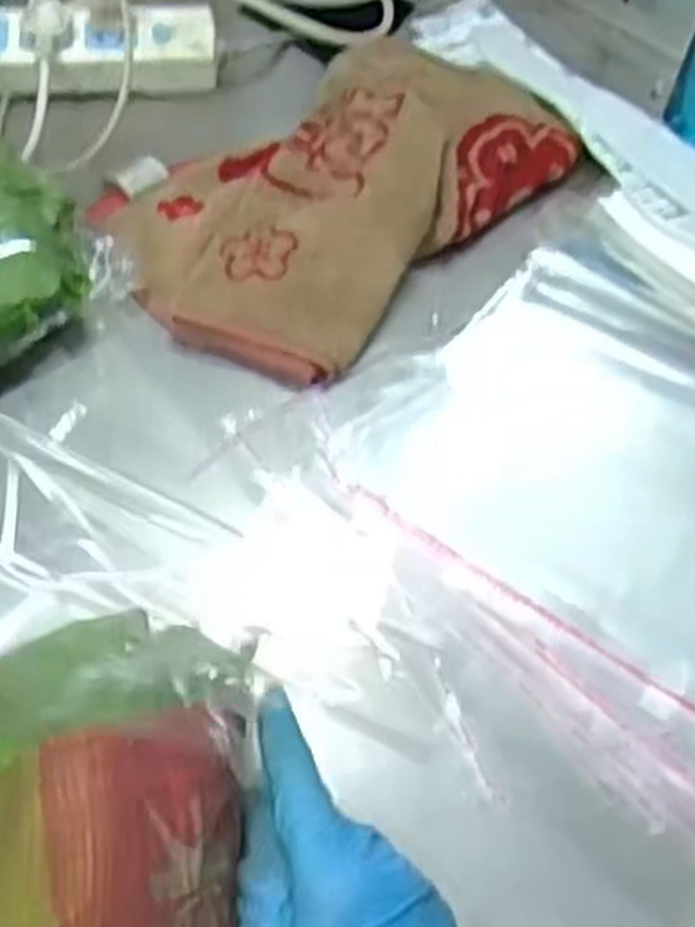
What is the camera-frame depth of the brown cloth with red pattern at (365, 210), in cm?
66.2
